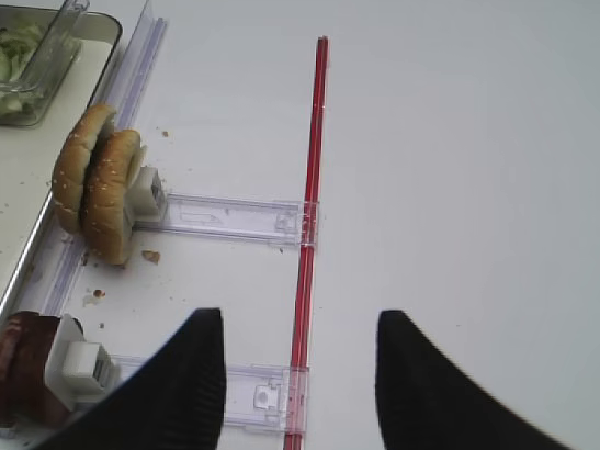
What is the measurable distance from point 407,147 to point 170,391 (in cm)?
40.1

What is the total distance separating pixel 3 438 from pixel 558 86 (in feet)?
1.731

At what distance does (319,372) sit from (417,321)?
0.077 meters

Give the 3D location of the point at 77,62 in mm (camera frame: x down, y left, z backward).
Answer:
(-149, 204, -489)

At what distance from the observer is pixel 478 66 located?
20.61 inches

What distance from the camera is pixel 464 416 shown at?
7.7 cm

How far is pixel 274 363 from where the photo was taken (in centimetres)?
34.5

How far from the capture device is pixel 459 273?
0.390m

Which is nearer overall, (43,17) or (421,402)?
(421,402)

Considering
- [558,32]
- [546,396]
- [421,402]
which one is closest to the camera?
[421,402]

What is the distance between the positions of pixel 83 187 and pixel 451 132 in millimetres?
307

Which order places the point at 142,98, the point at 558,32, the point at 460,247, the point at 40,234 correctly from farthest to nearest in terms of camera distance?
the point at 558,32
the point at 142,98
the point at 460,247
the point at 40,234

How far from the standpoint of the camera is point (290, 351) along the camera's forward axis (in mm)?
350

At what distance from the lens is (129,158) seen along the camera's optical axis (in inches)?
13.42

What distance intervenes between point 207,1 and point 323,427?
1.438 feet

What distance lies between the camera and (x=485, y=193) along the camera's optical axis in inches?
17.06

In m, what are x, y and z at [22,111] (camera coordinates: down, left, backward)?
(-0.092, 0.224, -0.433)

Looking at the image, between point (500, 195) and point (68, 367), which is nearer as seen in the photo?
point (68, 367)

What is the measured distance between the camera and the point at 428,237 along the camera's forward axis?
406mm

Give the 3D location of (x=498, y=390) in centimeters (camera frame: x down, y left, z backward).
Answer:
(10.4, -12.5, -34.4)

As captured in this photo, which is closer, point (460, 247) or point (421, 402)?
point (421, 402)

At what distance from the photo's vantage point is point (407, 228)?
1.344 feet

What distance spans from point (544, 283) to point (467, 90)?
204 mm
